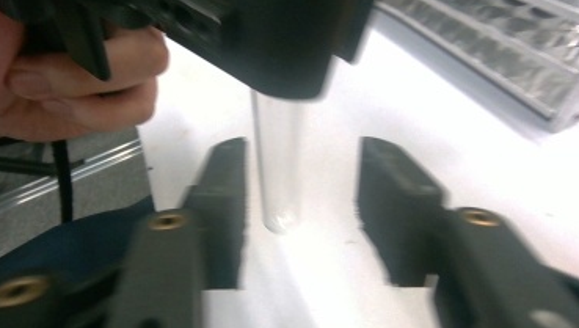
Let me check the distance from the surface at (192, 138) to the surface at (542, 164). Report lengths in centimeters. Approximately 24.6 centimeters
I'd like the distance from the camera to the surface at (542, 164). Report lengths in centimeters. Approximately 21.7 centimeters
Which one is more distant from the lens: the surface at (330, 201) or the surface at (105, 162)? The surface at (105, 162)
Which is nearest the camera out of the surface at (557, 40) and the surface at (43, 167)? The surface at (557, 40)
